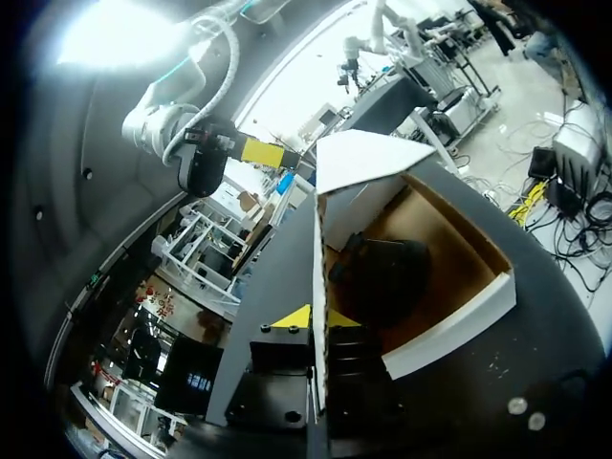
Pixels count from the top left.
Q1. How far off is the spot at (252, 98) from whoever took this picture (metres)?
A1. 3.61

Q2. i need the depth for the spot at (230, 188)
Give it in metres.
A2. 4.18

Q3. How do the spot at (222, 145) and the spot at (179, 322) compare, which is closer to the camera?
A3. spot at (222, 145)

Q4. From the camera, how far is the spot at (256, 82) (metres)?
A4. 3.28

